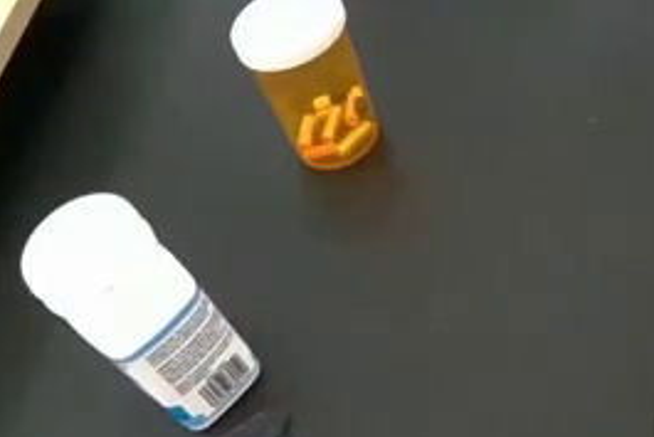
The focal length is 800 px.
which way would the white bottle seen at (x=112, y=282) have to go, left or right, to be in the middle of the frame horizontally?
right
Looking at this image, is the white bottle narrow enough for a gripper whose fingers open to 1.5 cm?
no
